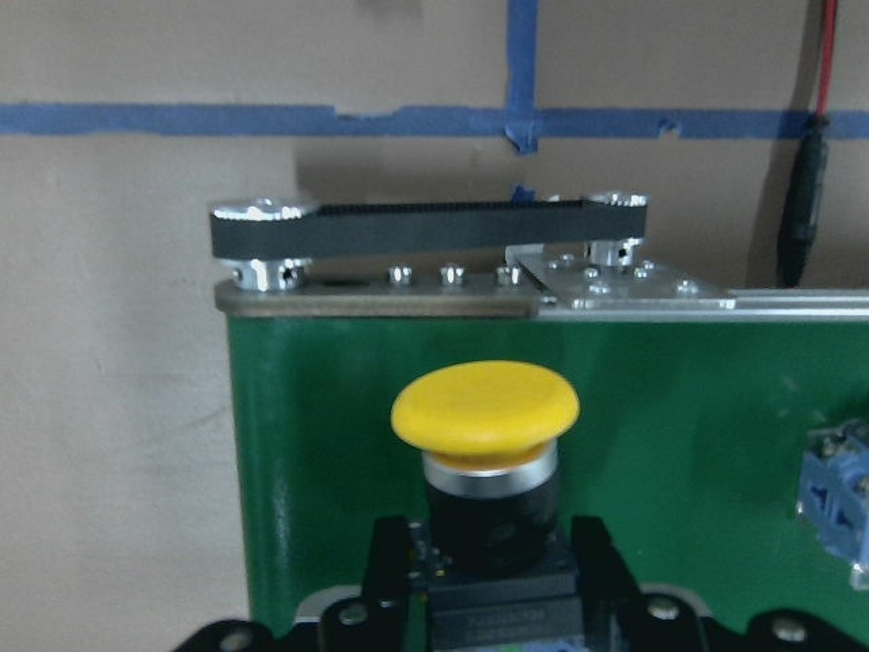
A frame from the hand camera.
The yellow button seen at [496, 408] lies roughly 2.0 inches from the fingertips.
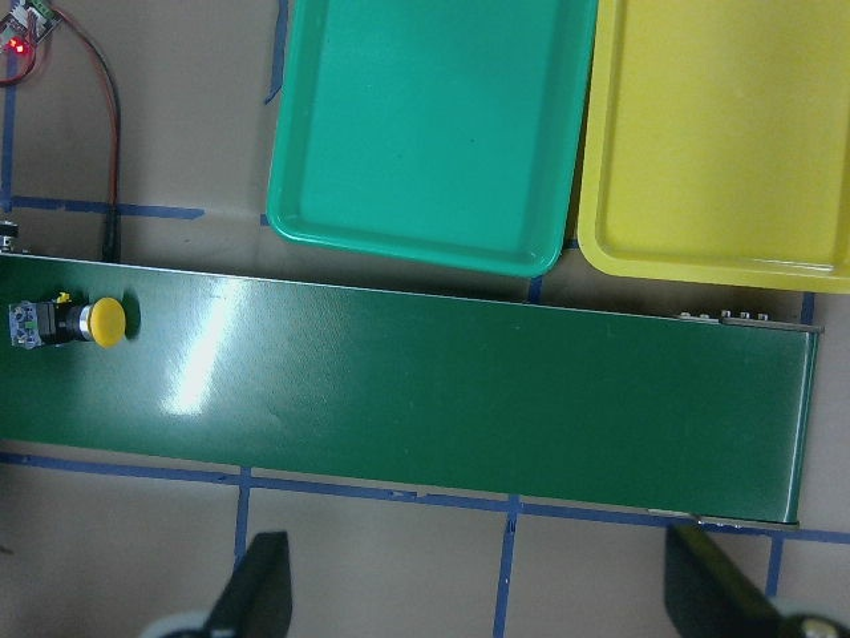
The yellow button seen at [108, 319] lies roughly 16.3 inches from the fingertips.
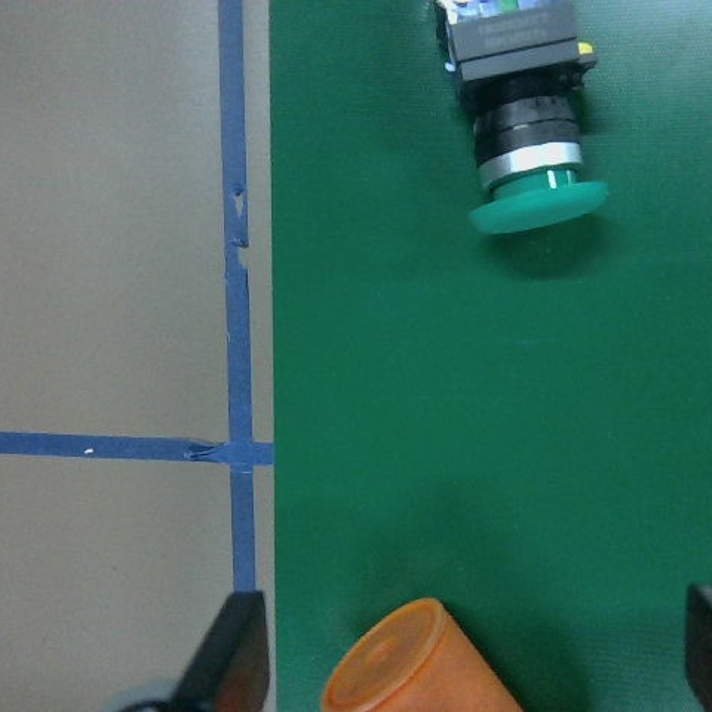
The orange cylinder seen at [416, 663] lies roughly 1.8 inches from the fingertips.
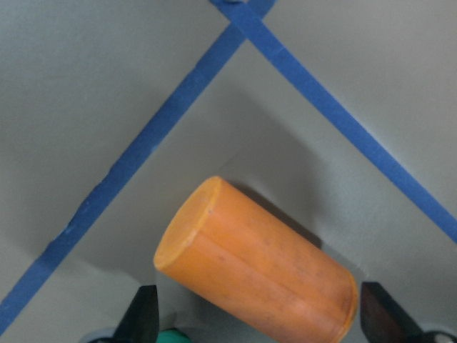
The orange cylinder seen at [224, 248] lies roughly 1.9 inches from the fingertips.
